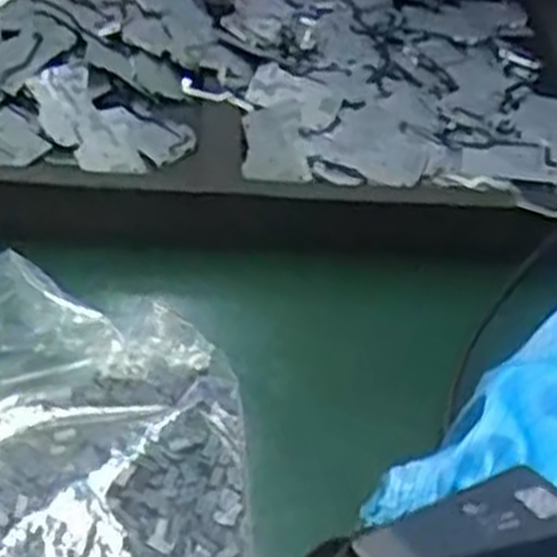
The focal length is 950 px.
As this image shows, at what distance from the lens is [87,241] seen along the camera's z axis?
475 millimetres

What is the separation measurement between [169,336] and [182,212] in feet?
0.268

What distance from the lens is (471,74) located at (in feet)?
1.840

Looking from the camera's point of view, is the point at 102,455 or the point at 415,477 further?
the point at 102,455

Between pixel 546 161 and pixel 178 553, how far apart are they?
0.931 ft

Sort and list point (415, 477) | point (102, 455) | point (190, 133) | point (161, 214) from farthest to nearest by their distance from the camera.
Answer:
point (190, 133)
point (161, 214)
point (102, 455)
point (415, 477)

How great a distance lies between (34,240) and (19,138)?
71 mm

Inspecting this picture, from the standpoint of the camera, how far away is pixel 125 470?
36.7 centimetres

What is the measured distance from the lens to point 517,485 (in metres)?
0.248

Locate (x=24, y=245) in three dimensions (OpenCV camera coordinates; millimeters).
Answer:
(-126, -16, 471)

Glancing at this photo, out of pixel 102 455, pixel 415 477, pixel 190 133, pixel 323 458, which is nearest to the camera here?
pixel 415 477

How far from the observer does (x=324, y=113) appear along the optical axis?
514mm

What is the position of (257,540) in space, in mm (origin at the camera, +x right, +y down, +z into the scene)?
(-8, 103, 368)

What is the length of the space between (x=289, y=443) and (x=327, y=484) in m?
0.024

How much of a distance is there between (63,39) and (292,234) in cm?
17.6

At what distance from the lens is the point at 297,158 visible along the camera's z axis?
0.498 meters

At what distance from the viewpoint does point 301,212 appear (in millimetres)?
471

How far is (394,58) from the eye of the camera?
1.847 ft

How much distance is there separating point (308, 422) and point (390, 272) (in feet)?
0.329

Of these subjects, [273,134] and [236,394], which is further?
[273,134]

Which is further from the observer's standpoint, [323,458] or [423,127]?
[423,127]

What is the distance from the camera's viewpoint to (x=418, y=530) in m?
0.224

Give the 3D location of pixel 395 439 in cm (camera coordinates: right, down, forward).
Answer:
(5.4, 7.4, 43.3)
